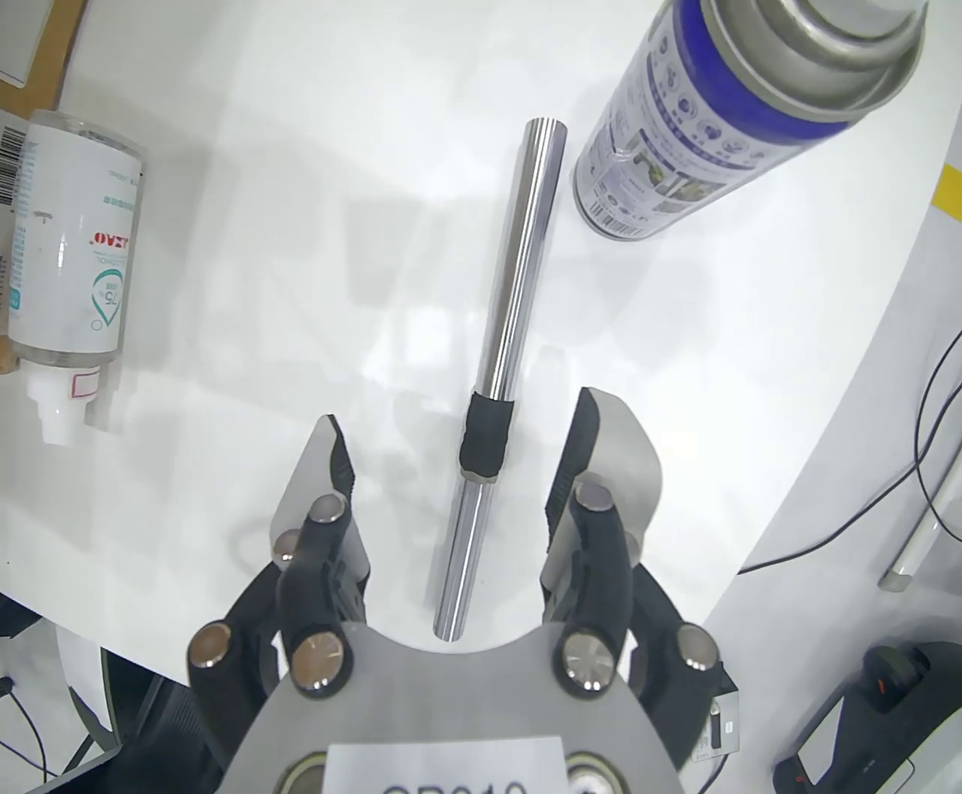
<question>In terms of depth, which comes first from the camera: the spray can seen at (721, 121) or the metal rod seen at (518, 278)? Answer in a sentence.</question>
<answer>Depth-wise, of the spray can seen at (721, 121) and the metal rod seen at (518, 278), the nearer is the spray can.</answer>
<question>Could you tell me whether the metal rod seen at (518, 278) would fit into a gap 3 centimeters wide? (yes/no)</question>
<answer>yes</answer>
<question>How long is the metal rod seen at (518, 278) from one end to the other? Answer in a sentence.</question>
<answer>At full length, the metal rod seen at (518, 278) measures close to 23 centimeters.</answer>
